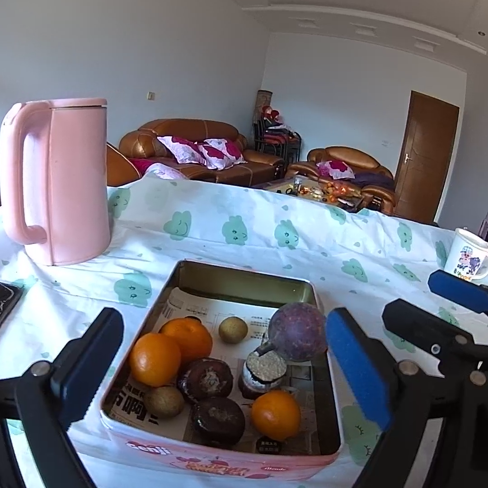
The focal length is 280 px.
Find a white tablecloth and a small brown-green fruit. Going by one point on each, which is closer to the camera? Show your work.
White tablecloth: pixel (276, 251), depth ≈ 44.4 cm
Small brown-green fruit: pixel (233, 329), depth ≈ 24.6 cm
Comparison: 24.6 < 44.4
Closer to the camera: small brown-green fruit
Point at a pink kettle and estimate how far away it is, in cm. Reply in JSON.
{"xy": [60, 179], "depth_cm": 28.6}
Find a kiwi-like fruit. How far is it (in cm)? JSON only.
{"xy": [163, 401], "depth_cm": 15.9}
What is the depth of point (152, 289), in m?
0.306
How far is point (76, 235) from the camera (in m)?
0.326
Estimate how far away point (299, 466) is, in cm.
11.3
